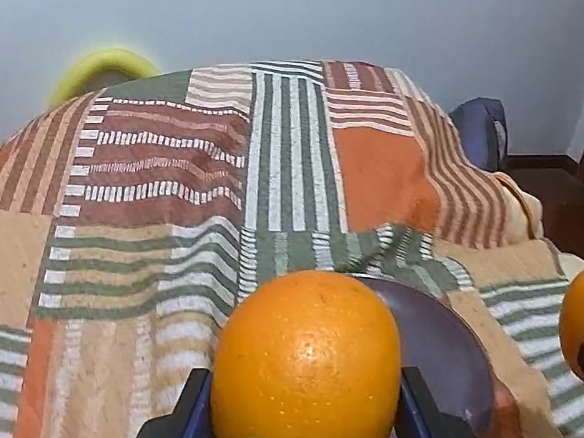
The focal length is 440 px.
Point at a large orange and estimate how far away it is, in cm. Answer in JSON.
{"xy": [308, 355], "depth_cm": 9.5}
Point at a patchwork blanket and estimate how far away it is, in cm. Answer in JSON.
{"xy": [90, 271], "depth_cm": 35.5}
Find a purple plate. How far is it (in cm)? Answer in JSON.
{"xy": [439, 342], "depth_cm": 32.4}
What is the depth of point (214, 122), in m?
0.486
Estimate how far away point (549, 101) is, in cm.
172.3
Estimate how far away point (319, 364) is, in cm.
9.5
